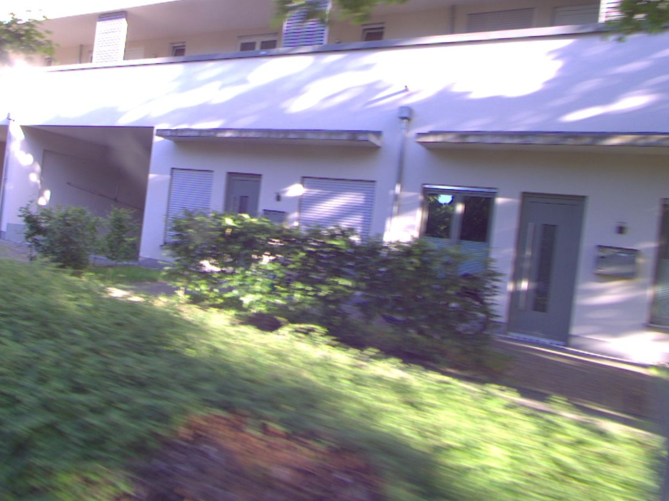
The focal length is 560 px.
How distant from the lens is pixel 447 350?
8.11 meters

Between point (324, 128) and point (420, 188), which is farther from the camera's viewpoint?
point (324, 128)

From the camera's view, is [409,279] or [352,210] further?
[352,210]

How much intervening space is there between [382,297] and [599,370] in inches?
127

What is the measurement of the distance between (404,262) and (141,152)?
15508 millimetres

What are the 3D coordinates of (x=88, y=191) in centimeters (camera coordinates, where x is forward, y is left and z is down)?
(1948, 899, -210)

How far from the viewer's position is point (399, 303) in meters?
7.45

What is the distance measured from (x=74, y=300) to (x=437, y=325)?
442cm

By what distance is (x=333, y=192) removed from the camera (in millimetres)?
11930

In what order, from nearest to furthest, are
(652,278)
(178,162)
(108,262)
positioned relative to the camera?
(652,278) → (178,162) → (108,262)

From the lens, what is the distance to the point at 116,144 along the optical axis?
60.6 ft

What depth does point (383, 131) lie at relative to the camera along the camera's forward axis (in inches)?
451

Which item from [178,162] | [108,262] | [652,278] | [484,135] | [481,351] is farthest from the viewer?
[108,262]

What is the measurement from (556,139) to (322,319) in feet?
15.9

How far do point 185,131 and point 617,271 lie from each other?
9.11 m

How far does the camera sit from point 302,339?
25.3 feet

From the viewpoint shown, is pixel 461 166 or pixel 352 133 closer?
pixel 461 166

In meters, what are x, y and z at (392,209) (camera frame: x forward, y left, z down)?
(11.32, -1.12, -0.78)

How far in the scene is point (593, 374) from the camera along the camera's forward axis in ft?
25.5

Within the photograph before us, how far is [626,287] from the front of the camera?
379 inches

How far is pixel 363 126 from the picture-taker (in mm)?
11616

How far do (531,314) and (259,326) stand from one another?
5.01m

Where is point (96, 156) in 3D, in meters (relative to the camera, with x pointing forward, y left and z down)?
(19.57, 8.75, -3.34)
